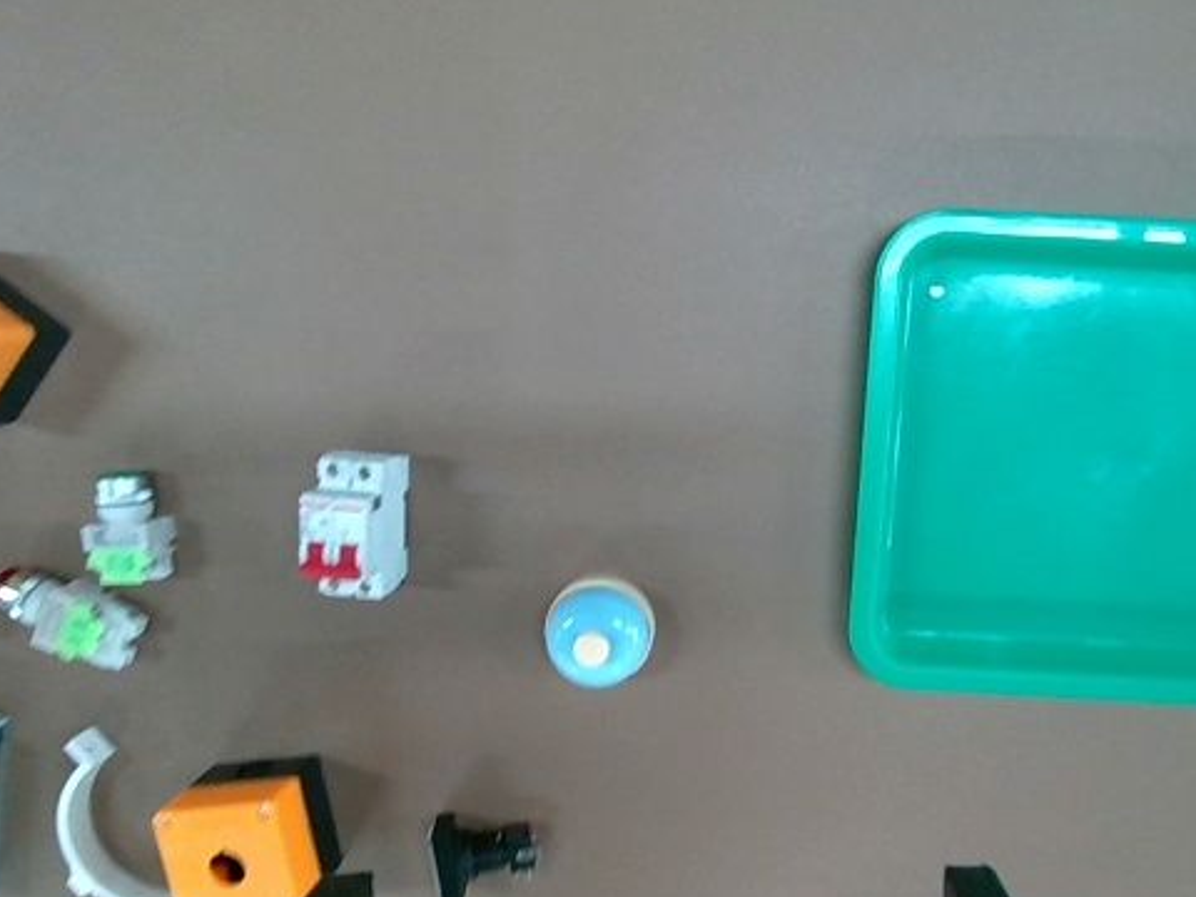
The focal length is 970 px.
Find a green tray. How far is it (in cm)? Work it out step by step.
Pixel: (1174, 449)
Edge pixels: (1168, 702), (1192, 221)
Apparent size = √((1192 − 1168)² + (702 − 221)²) = 482 px
Real size ≈ 26.5 cm
Distance from the camera = focal length × real size / apparent size = 970 × 26.5 / 482 = 53.3 cm
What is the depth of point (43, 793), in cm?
61.6
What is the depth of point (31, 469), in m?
0.570
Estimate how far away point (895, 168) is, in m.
0.520
